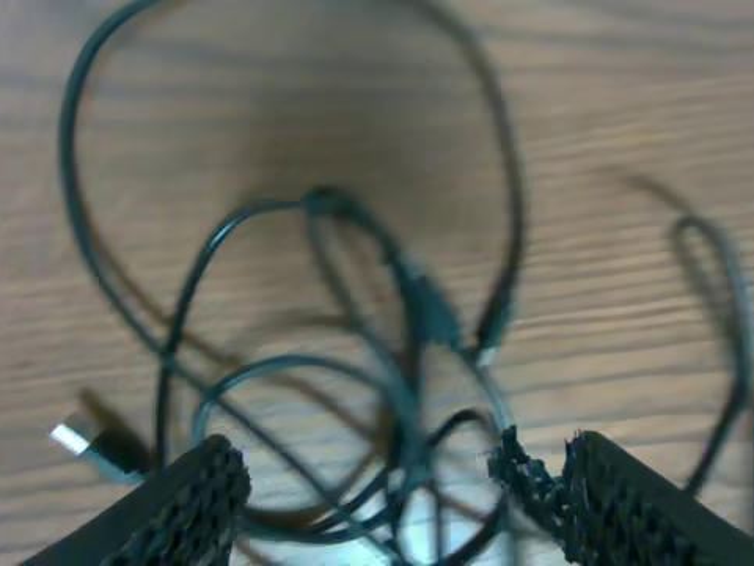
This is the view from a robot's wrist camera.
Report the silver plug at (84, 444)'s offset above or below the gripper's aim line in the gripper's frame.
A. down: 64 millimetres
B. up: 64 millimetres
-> A.
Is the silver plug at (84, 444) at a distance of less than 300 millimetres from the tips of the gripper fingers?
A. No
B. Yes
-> B.
